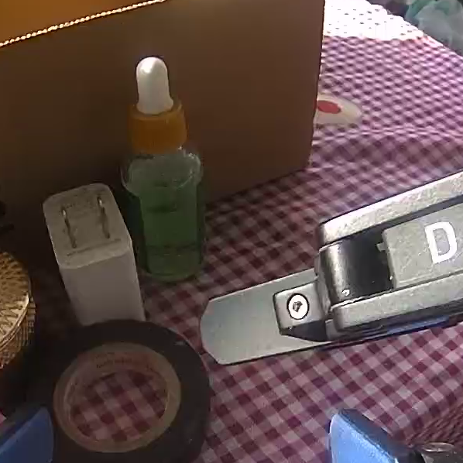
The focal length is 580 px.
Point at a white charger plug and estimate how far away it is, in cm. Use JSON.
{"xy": [97, 258], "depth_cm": 19.4}
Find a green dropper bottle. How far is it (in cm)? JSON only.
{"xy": [162, 212], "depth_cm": 21.7}
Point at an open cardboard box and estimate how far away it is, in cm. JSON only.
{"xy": [35, 111], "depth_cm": 19.6}
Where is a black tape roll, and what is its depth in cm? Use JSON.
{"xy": [128, 406], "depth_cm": 19.8}
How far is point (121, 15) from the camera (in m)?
0.184
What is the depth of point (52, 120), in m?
0.202
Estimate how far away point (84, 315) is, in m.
0.211
